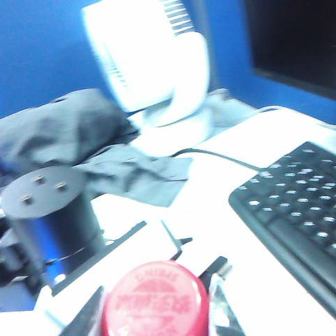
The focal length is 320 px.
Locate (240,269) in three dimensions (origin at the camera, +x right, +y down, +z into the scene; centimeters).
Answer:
(8.0, 11.2, 34.7)

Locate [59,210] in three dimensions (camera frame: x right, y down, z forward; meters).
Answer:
(-0.068, 0.027, 0.206)

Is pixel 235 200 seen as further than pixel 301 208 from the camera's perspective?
Yes

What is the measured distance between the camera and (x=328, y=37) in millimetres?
291

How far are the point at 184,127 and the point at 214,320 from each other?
1.782 ft

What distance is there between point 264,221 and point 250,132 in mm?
224

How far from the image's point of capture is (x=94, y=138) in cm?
55.0

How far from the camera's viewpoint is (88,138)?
1.773 ft

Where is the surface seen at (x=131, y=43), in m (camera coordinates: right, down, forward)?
(-0.057, -0.195, 0.501)

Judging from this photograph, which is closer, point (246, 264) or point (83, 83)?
point (246, 264)

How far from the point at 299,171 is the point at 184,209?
0.16 m

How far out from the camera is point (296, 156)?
41.8 cm

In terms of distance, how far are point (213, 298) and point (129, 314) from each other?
0.079 feet

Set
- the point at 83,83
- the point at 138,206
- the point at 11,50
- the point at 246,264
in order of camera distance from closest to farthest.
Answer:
the point at 246,264
the point at 138,206
the point at 11,50
the point at 83,83

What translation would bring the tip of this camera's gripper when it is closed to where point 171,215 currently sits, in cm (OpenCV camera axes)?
(0.8, 2.9, 34.3)

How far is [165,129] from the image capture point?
24.47 inches

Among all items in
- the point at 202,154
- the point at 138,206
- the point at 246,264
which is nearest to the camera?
the point at 246,264

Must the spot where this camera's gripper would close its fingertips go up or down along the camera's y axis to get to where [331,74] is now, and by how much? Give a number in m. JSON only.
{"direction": "up", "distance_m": 0.129}

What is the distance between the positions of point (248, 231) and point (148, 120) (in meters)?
0.35

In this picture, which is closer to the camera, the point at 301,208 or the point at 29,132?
the point at 301,208

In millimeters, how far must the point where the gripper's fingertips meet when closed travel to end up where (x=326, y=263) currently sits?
265

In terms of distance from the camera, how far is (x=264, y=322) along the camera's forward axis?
0.979 ft

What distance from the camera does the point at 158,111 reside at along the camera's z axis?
625 millimetres

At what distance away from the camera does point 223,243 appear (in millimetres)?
380

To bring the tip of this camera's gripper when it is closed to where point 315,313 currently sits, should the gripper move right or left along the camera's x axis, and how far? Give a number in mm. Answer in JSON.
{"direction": "right", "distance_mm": 140}

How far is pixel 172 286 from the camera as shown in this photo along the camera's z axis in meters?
0.10

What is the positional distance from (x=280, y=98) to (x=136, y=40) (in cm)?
29.0
